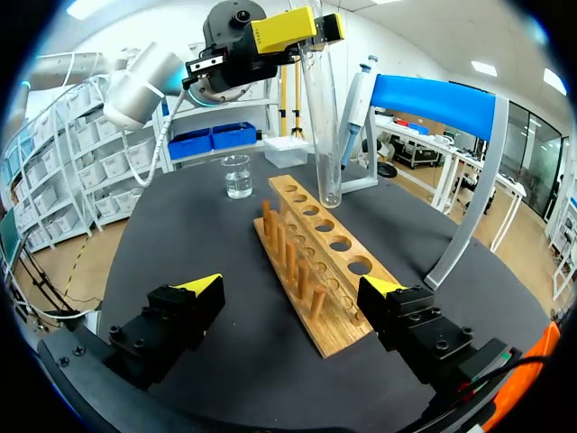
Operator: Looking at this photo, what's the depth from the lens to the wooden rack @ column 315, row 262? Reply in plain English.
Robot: The image puts the wooden rack @ column 315, row 262 at a depth of 24.6 cm.
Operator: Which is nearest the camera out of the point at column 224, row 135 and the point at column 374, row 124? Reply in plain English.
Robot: Between the point at column 374, row 124 and the point at column 224, row 135, the nearer to the camera turns out to be the point at column 374, row 124.
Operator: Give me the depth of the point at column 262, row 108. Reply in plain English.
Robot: The camera sees the point at column 262, row 108 at a depth of 207.3 cm.
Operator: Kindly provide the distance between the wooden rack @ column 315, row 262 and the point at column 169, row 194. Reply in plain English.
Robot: Measured in 3D, the distance from the wooden rack @ column 315, row 262 to the point at column 169, row 194 is 43.2 cm.
